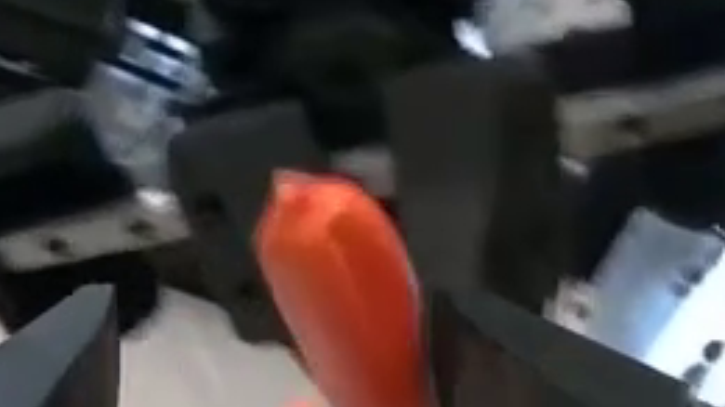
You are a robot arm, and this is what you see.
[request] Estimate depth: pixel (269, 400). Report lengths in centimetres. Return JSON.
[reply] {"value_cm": 48.4}
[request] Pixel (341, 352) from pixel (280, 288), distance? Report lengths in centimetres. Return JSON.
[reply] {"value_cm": 1.1}
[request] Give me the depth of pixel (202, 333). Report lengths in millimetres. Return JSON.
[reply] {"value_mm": 512}
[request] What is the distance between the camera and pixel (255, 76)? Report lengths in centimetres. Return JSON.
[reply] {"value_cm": 18.1}
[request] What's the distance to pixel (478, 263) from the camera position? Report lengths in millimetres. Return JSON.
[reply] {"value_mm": 152}
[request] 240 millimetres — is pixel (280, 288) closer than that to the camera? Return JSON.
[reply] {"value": true}
